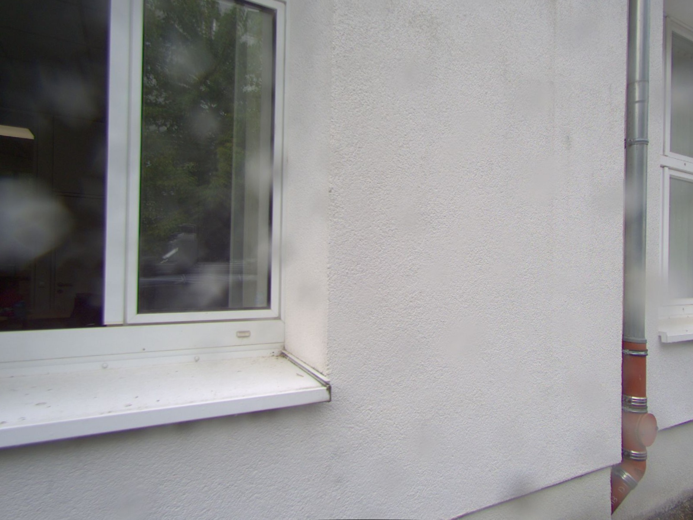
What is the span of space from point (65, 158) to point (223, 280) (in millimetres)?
4469

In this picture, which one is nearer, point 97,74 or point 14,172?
point 97,74

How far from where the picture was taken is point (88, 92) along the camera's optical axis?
1211 mm

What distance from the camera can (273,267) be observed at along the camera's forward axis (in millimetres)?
1492

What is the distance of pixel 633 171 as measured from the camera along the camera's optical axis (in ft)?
7.04

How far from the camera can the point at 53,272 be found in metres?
5.38

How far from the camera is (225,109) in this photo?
2176mm

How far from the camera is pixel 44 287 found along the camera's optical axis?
5313mm

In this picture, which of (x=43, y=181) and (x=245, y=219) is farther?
(x=43, y=181)

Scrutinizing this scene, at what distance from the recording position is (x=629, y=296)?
2.14m

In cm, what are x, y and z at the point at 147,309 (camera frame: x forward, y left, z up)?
(582, 263, -64)

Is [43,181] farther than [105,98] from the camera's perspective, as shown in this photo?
Yes

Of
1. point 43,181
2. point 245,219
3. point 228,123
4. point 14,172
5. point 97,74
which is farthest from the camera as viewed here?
point 14,172

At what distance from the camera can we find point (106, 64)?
1294mm

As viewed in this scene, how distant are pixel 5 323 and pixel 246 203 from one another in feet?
9.81

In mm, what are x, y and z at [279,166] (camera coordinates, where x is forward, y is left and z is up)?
(1533, 236, 318)

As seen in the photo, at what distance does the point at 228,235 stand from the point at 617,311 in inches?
79.8

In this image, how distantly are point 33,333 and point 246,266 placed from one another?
286cm

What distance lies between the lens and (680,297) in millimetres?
3492

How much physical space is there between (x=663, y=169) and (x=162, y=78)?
3.49m

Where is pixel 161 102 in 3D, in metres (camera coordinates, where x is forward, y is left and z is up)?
(1.48, 0.62, 0.51)

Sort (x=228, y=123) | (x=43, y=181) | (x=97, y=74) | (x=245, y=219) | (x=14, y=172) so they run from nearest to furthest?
(x=97, y=74) < (x=245, y=219) < (x=228, y=123) < (x=43, y=181) < (x=14, y=172)

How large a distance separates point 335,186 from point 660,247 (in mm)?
3645
